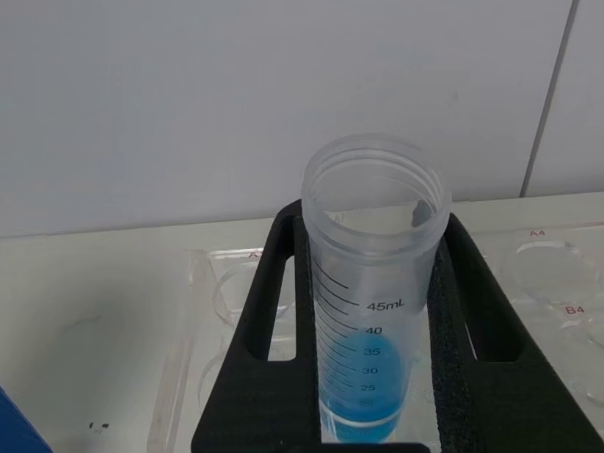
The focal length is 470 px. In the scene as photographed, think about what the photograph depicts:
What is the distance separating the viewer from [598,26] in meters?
0.233

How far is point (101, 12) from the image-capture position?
0.226m

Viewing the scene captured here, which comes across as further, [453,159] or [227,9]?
[453,159]

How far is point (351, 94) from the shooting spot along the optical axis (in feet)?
0.843

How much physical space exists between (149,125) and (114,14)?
6.0 centimetres

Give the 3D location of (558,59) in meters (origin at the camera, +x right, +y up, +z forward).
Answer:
(0.137, 0.089, 0.244)

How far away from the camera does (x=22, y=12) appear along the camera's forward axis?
8.89 inches

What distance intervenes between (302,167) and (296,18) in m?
0.089

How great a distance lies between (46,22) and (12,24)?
16 millimetres

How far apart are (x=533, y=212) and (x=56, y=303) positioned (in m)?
0.303

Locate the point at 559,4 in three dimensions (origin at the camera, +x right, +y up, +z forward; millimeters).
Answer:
(126, 109, 225)

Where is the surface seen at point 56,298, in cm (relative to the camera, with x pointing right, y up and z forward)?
(-14.8, -4.4, 29.2)

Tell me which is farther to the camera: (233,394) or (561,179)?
(561,179)

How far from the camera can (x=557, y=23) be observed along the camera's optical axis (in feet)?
0.760

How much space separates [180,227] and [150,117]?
0.273 ft

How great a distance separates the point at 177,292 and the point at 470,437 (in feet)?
0.798

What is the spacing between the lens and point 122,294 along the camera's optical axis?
0.292 meters

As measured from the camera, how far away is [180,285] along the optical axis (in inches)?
11.52

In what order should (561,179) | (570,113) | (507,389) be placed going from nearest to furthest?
1. (507,389)
2. (570,113)
3. (561,179)

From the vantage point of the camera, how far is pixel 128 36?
0.234 metres

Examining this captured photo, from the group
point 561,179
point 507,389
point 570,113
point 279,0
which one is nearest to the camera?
point 507,389

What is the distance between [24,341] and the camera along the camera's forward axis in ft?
0.888

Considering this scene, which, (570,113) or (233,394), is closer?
(233,394)
